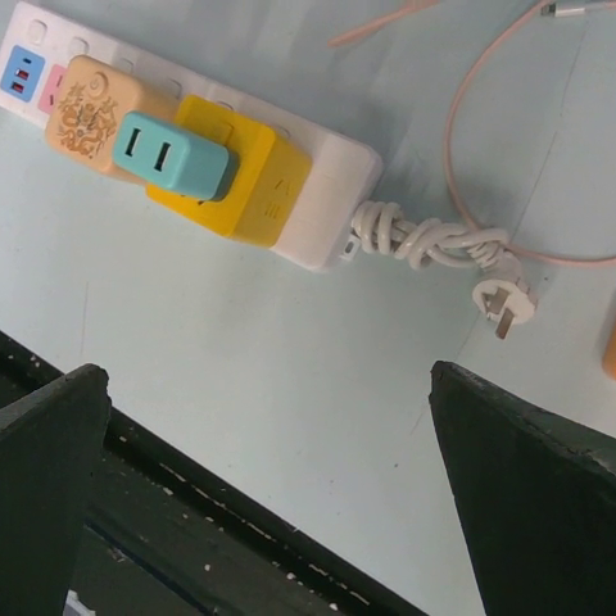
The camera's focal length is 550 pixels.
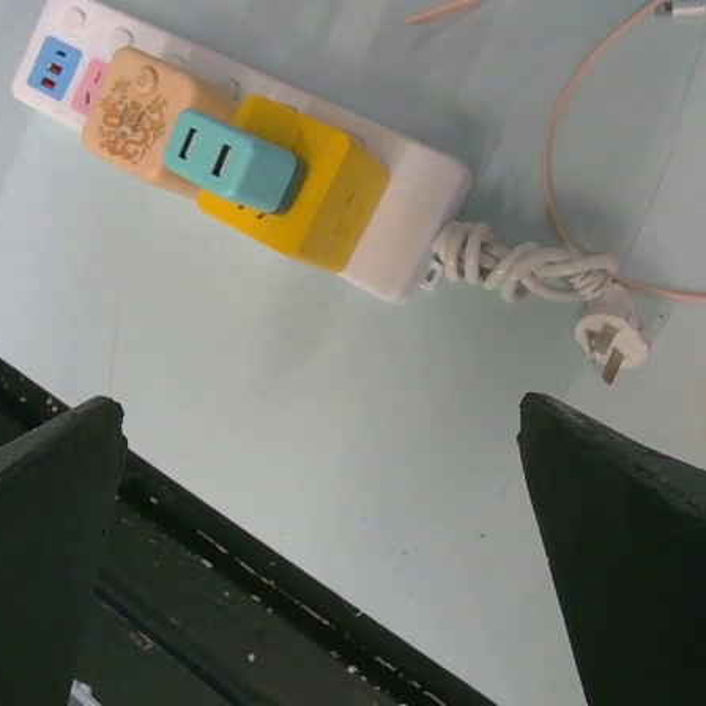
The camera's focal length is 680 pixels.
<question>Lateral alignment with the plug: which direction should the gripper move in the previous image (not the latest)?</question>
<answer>right</answer>
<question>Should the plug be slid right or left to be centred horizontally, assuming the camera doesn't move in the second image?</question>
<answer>left</answer>
